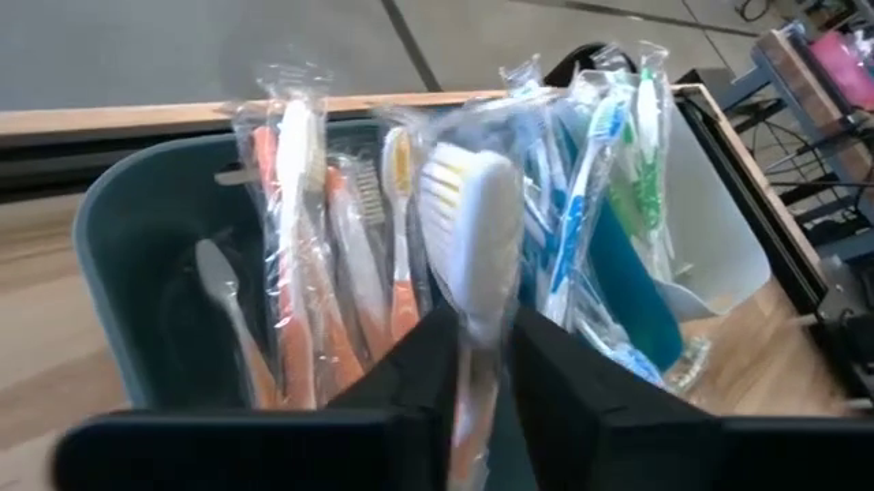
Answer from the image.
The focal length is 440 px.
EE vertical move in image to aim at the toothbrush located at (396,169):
Up
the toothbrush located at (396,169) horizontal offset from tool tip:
Left 2.8 cm
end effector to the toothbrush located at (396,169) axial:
8.6 cm
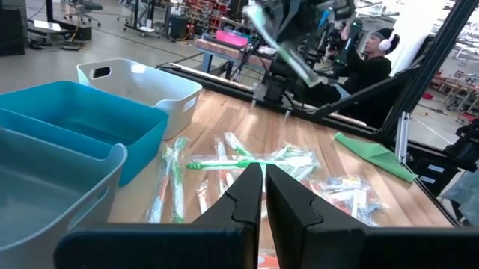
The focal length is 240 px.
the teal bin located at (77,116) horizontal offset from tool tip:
Left 29.3 cm
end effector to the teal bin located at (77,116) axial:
30.4 cm
